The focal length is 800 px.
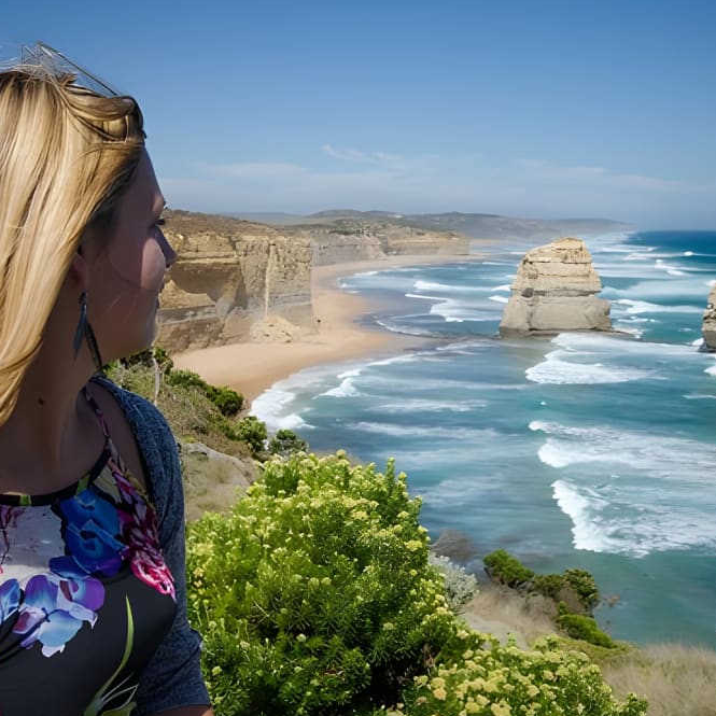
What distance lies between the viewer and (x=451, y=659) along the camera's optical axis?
5368mm

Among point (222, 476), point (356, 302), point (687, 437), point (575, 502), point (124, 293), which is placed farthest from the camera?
point (356, 302)

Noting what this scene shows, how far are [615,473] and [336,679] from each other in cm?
1571

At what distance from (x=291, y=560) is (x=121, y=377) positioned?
991cm

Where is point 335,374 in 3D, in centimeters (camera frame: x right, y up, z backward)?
(-85, -61, -3016)

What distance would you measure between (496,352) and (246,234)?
12.5m

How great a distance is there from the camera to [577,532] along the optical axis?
15.3 meters

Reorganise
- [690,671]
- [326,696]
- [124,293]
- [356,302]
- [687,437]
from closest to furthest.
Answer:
[124,293], [326,696], [690,671], [687,437], [356,302]

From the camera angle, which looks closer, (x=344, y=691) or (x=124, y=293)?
(x=124, y=293)

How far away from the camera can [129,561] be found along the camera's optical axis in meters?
1.26

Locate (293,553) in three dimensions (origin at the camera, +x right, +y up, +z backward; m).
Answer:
(-0.39, -1.17, -4.81)

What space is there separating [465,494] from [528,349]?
21.0 metres

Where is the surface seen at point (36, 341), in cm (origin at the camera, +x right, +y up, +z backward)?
(-41, 2, -103)

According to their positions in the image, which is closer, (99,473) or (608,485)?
(99,473)

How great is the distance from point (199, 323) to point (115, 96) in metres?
31.7

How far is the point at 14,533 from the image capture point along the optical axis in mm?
1124

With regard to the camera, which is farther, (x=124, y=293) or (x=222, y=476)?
(x=222, y=476)

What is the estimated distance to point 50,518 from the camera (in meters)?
1.17

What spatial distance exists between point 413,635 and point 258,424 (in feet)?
43.5

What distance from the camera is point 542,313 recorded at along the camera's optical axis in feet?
135

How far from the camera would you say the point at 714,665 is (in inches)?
350

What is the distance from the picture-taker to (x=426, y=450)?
20.7 meters

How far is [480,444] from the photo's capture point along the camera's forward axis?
21.3 m
